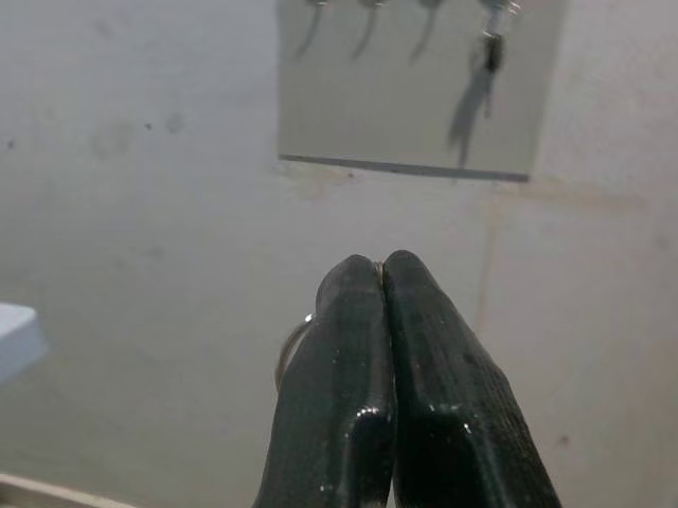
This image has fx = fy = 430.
- Depth to the spot at pixel (429, 37), please. Report lengths in meters. Tell me briefly.
- The depth of the spot at pixel (429, 37) is 0.452 meters.
- Roughly how far is the spot at pixel (491, 72) from the spot at pixel (271, 214) in the actual scene, in meters? Answer in a sentence.
- The real-world distance between the spot at pixel (491, 72) and the spot at pixel (271, 214) is approximately 0.306 meters.
- Which is closest to the camera between the spot at pixel (271, 214) and the spot at pixel (569, 78)? Answer in a sentence.
- Out of the spot at pixel (271, 214) and the spot at pixel (569, 78), closest to the camera is the spot at pixel (569, 78).
- So is the spot at pixel (577, 205) further from the camera than 1 meter, would you say? Return a boolean.
- false
- Depth of the spot at pixel (603, 57) from the viewer, in meters? Answer in a sentence.
- Looking through the camera, the spot at pixel (603, 57) is about 0.433 meters away.
- What is the distance between the camera and the spot at pixel (491, 72), in meters? Answer in a sentence.
- In camera coordinates, the spot at pixel (491, 72) has a depth of 0.452 meters.
